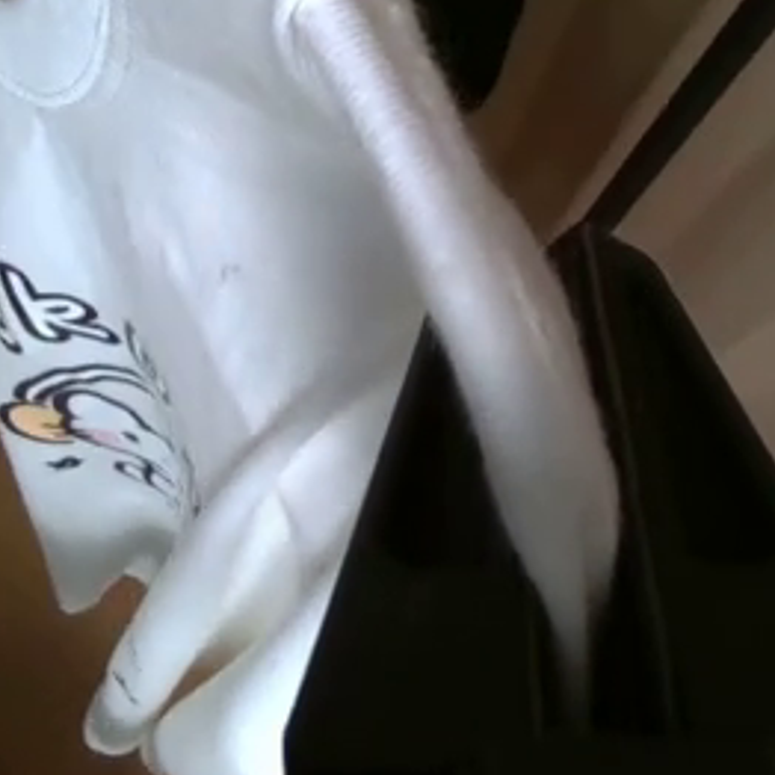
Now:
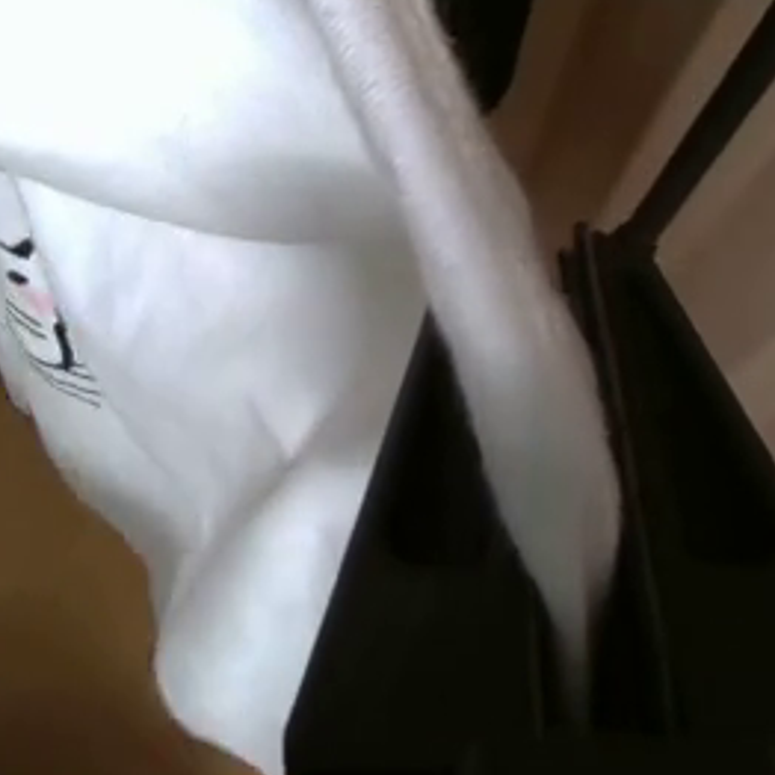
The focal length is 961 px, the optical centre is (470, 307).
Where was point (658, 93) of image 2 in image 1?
[634, 102]
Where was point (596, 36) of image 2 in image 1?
[580, 43]
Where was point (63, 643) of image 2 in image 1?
[18, 581]
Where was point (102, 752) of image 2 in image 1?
[47, 689]
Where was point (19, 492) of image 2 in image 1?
out of view
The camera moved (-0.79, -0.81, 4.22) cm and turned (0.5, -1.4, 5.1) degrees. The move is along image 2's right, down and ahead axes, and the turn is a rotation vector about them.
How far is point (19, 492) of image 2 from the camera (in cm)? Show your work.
Match in image 1: out of view, so can't triangulate
Estimated depth ≈ 119.6 cm
